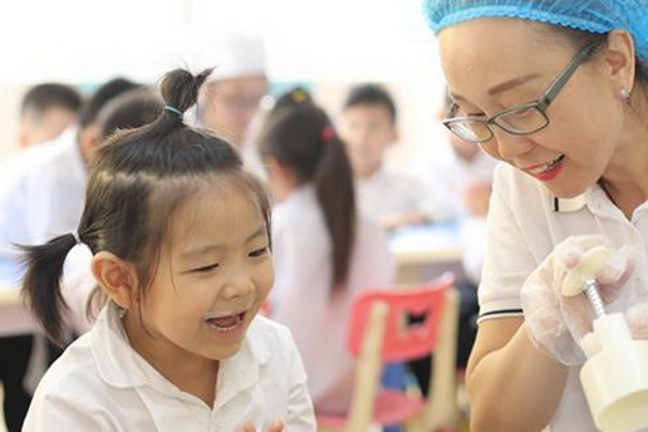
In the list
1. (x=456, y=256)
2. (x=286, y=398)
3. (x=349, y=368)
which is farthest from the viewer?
(x=456, y=256)

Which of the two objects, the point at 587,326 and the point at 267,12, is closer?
the point at 587,326

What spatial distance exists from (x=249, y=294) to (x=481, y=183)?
3469 mm

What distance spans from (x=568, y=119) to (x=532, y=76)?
6 cm

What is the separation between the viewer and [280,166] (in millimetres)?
3340

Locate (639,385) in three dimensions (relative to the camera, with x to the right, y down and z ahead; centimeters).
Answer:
(28, 15, 116)

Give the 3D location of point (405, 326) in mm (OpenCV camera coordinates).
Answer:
(207, 281, 3356)

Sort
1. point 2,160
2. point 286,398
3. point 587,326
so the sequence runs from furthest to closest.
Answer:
point 2,160, point 286,398, point 587,326

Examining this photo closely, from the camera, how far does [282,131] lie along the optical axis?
3.32 metres

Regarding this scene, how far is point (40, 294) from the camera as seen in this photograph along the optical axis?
5.49ft

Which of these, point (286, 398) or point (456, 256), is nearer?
point (286, 398)

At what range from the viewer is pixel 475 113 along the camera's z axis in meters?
1.48

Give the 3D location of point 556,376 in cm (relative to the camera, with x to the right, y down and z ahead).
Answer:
(27, 19, 155)

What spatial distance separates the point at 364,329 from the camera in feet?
10.5

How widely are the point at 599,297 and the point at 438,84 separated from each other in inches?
234

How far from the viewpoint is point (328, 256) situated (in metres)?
3.35

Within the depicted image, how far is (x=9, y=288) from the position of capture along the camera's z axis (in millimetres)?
3314

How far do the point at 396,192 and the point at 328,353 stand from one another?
1.99m

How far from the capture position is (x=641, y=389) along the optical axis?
1160mm

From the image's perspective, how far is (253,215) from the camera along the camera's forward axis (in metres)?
1.57

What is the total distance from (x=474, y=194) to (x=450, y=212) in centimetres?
49

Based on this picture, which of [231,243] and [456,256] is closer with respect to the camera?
[231,243]

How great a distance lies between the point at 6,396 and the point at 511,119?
3017mm
